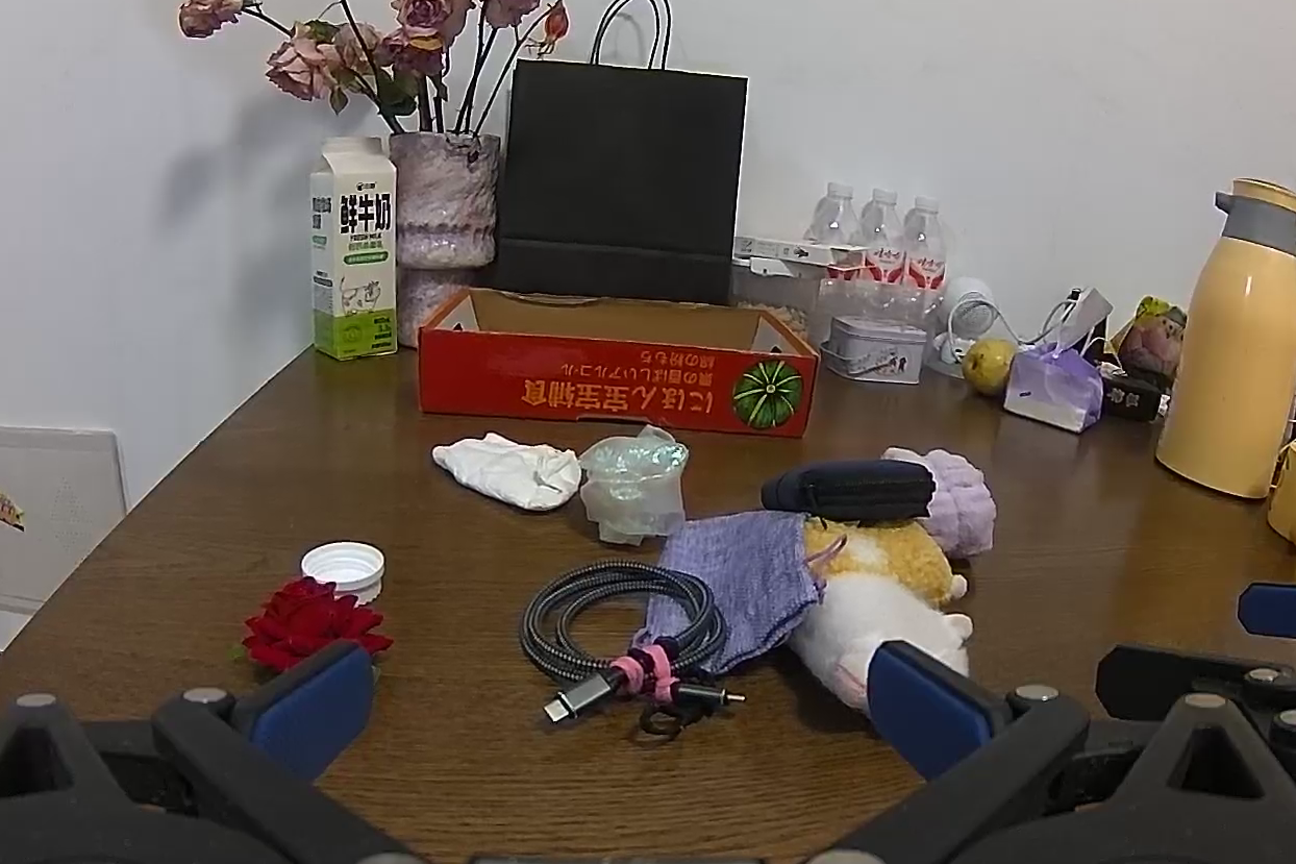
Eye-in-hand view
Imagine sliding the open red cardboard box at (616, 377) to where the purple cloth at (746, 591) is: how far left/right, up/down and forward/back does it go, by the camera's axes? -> right: 6.1 centimeters, down: 12.4 centimeters and back: 27.4 centimeters
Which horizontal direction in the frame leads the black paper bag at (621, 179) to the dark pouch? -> right
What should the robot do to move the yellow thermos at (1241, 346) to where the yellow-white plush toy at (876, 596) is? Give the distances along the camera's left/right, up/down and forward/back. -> left: 49.4 centimeters, down: 16.4 centimeters and back: 26.4 centimeters
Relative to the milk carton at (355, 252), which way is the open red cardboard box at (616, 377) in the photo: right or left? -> right
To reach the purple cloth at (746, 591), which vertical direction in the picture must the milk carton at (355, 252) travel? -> down
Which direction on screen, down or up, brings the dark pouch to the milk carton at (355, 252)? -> up
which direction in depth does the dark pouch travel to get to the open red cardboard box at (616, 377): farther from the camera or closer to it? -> farther
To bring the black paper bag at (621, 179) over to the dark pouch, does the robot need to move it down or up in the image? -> down
